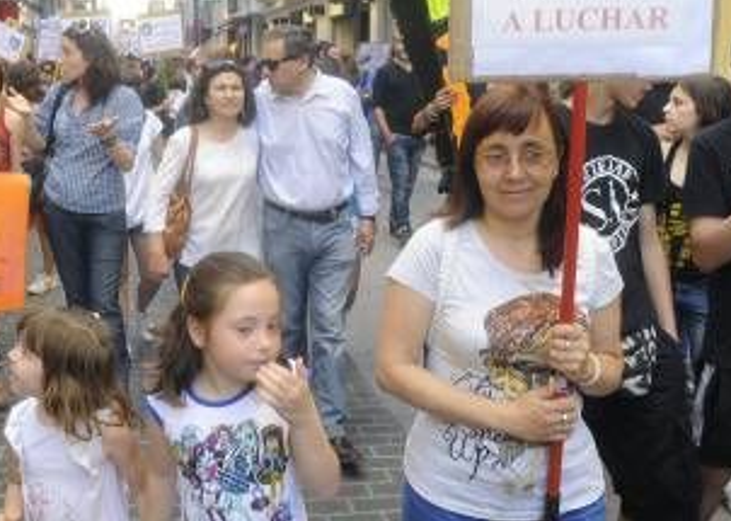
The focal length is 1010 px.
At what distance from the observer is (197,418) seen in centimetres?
236

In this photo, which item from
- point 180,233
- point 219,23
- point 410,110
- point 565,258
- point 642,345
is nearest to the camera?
point 565,258

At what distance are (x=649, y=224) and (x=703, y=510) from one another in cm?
94

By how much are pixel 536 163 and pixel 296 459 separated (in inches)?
34.8

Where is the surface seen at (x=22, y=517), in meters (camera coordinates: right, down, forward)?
(-0.91, 0.69, 2.67)

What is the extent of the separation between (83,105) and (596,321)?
12.4 feet

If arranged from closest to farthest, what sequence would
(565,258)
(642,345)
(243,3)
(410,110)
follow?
1. (565,258)
2. (642,345)
3. (410,110)
4. (243,3)

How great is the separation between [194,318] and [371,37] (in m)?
22.0

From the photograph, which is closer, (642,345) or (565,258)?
(565,258)

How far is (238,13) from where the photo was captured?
50728 millimetres

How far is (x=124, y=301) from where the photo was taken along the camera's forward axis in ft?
23.5

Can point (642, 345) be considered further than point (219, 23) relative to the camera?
No

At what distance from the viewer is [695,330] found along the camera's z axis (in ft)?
16.1

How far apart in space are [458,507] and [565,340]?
469 mm

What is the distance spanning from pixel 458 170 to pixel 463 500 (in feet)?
2.57

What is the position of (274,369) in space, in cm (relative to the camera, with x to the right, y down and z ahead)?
(-20, 24, 221)

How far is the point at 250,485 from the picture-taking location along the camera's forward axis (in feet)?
7.69

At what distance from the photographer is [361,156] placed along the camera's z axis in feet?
16.6

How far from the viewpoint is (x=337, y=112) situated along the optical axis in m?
4.92

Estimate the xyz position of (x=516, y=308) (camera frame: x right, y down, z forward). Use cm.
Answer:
(34, 11, 241)

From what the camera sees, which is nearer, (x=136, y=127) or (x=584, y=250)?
(x=584, y=250)

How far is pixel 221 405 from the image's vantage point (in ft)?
7.76

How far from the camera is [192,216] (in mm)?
4823
